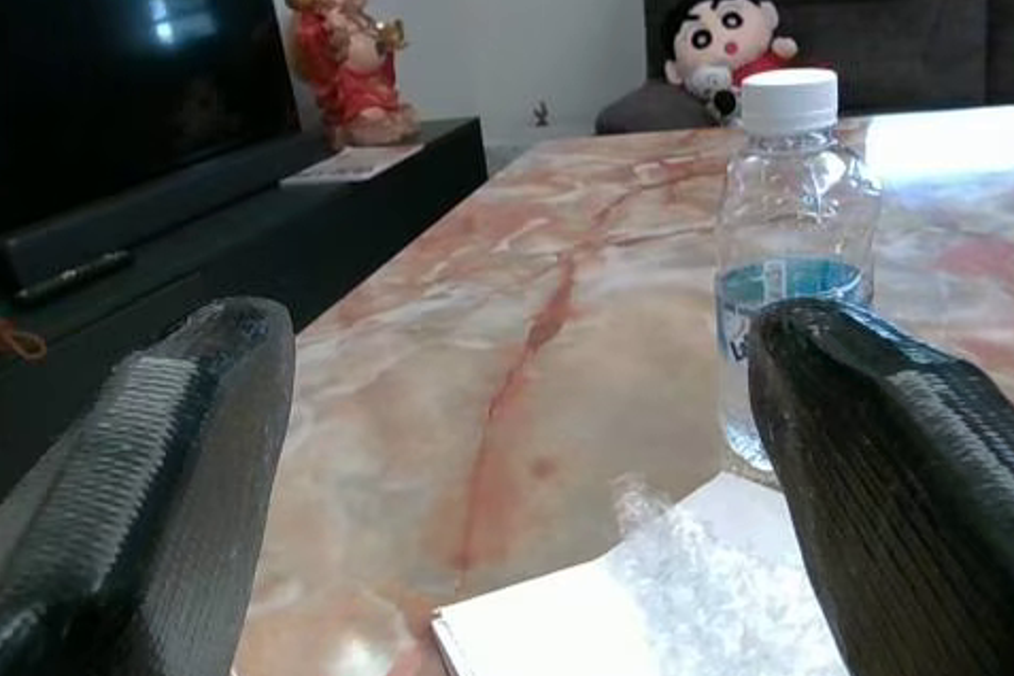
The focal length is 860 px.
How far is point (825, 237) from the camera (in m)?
0.270
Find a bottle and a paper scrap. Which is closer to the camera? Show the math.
Bottle: at (796, 256), depth ~ 27.2 cm
Paper scrap: at (562, 670), depth ~ 21.1 cm
Depths: 21.1 < 27.2
Closer: paper scrap
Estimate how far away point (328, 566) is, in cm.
28.7
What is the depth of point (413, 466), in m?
0.340
